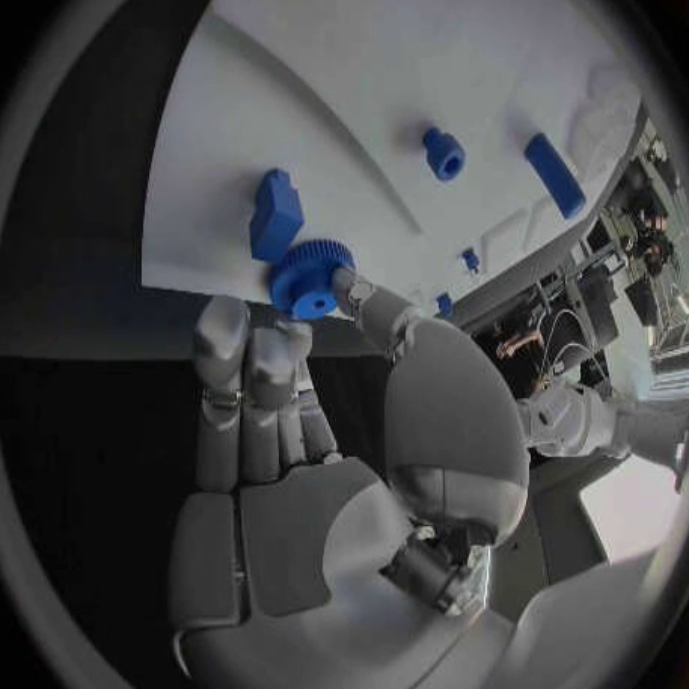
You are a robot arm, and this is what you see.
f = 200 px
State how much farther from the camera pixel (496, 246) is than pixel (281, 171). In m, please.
0.10

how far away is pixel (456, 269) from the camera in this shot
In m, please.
0.21

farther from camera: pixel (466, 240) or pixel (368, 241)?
pixel (466, 240)

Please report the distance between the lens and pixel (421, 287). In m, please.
0.22

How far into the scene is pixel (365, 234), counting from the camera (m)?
0.12

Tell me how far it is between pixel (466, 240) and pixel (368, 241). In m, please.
0.10

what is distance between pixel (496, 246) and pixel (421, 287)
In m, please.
0.09

